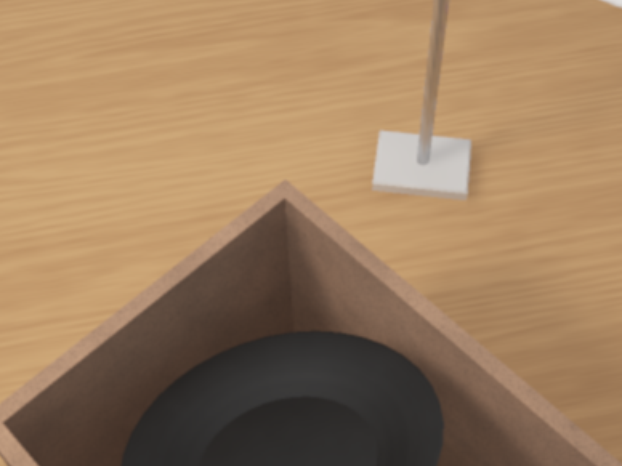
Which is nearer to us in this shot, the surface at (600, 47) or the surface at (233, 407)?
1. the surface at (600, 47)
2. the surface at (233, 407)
2
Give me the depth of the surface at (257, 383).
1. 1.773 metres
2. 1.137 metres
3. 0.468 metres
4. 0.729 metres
4
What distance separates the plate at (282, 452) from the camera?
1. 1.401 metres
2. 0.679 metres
2
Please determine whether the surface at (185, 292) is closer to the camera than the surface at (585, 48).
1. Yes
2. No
1
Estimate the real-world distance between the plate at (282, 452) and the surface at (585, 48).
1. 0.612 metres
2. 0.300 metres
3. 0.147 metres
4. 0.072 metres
1
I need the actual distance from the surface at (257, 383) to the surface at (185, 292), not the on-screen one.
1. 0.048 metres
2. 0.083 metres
2
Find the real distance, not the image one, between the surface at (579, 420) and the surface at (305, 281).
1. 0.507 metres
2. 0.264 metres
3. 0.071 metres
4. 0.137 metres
2
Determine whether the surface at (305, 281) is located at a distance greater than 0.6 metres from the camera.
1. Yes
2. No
1
